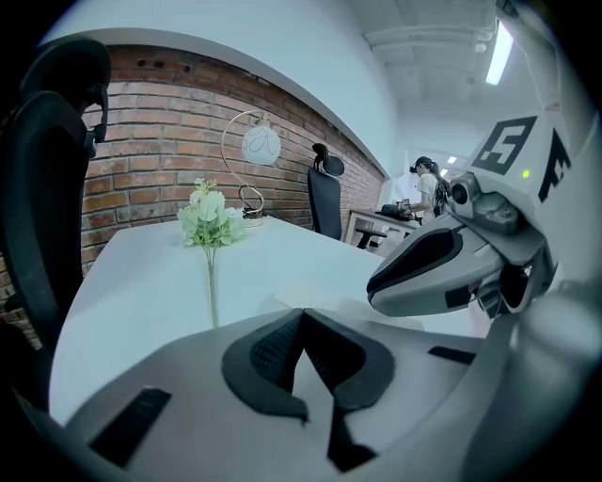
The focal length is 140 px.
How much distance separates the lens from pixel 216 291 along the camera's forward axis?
0.559 ft

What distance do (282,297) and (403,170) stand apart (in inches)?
129.43

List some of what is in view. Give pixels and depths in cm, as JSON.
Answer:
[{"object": "case", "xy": [329, 303], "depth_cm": 18.3}]

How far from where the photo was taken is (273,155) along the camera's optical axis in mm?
422

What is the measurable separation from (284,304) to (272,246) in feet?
0.622

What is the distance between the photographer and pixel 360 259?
0.332 metres

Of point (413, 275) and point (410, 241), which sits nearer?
point (413, 275)

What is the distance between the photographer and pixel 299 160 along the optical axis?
2.768ft

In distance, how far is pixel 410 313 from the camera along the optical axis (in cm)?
8.3

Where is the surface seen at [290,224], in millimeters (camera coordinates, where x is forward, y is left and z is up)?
(555, 52, 63)

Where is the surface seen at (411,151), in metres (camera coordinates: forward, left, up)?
(2.183, -2.207, 1.824)

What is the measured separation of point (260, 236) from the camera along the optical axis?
0.389 metres

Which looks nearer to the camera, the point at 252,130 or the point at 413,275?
the point at 413,275

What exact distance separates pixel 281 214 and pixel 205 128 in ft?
1.987

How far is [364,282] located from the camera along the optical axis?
0.782 feet

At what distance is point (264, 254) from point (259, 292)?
11.6 cm

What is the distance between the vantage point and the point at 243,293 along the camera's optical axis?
0.178m

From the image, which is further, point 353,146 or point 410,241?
point 353,146
